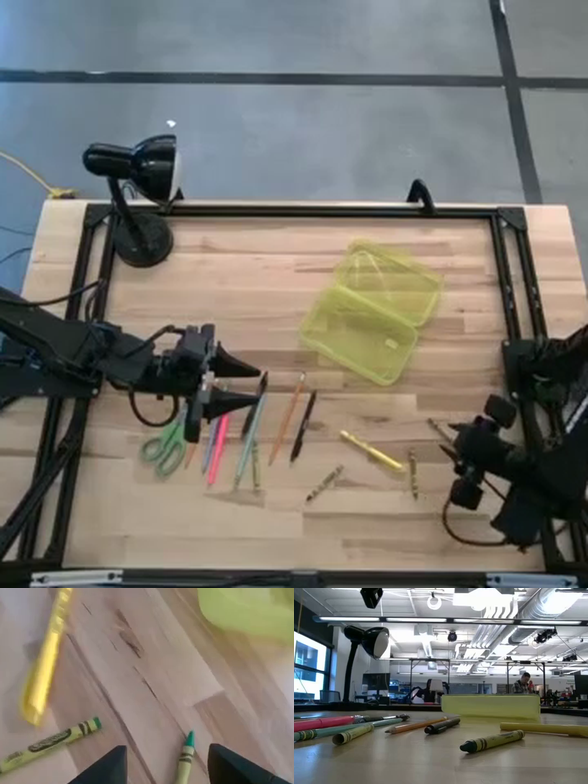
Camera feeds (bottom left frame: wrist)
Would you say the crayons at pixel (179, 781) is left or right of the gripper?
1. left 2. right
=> 2
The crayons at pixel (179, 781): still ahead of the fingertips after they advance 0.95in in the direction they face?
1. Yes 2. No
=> 1
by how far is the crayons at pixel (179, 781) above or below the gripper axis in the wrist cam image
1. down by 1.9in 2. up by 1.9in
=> 1
